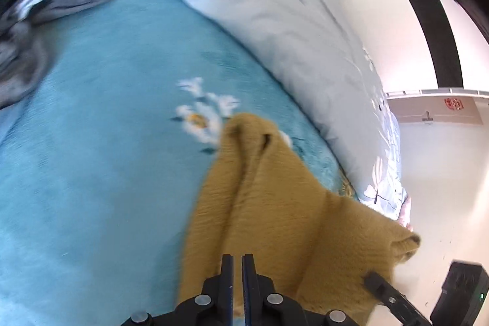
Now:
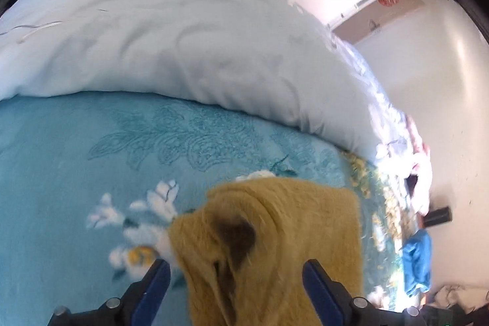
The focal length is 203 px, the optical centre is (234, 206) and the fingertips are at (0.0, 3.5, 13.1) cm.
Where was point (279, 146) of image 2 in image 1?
[302, 131]
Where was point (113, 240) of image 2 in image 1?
[186, 101]
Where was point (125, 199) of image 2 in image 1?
[208, 88]
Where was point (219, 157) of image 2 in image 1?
[266, 109]
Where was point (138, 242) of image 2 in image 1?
[201, 112]
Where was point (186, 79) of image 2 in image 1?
[274, 57]
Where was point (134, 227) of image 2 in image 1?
[204, 104]
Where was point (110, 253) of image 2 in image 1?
[179, 105]
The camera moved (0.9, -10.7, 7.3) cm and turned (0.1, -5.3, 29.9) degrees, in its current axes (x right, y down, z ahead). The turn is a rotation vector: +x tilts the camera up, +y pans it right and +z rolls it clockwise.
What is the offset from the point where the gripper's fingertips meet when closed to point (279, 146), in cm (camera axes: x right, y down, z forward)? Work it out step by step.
Match in image 1: (302, 131)
Lens distortion: too large to triangulate
Estimated depth ≈ 24.9 cm
Right of the camera ≈ 5.8 cm
Down from the camera ≈ -7.6 cm
Offset = (right, down, depth) − fingertips = (5.8, -7.6, 24.9) − (0.0, 3.5, 13.1) = (5.8, -11.1, 11.8) cm
Between the fingers? no
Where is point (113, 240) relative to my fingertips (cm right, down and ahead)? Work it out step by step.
Match in image 1: (186, 101)
Lens distortion: too large to triangulate
Estimated depth ≈ 13.5 cm
Right of the camera ≈ -9.3 cm
Down from the camera ≈ 2.7 cm
Offset = (right, down, depth) − fingertips = (-9.3, 2.7, 13.5) − (0.0, 3.5, 13.1) = (-9.3, -0.8, 0.4) cm
Between the fingers? no
